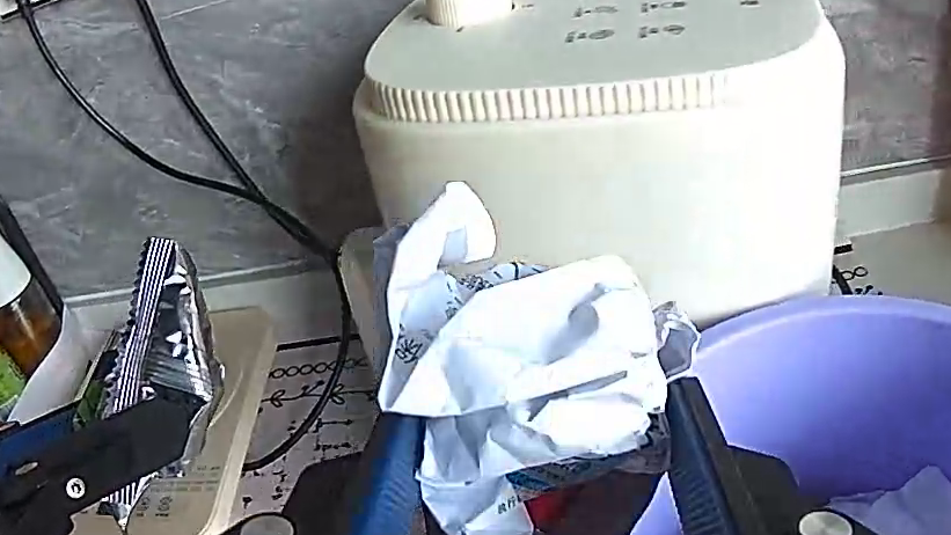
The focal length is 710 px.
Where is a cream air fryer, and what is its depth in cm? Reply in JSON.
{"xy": [639, 103], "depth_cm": 22.1}
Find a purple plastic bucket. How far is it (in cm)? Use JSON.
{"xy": [871, 390], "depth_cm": 25.4}
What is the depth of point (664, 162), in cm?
22.9
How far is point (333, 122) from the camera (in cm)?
46.5
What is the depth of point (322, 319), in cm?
52.5
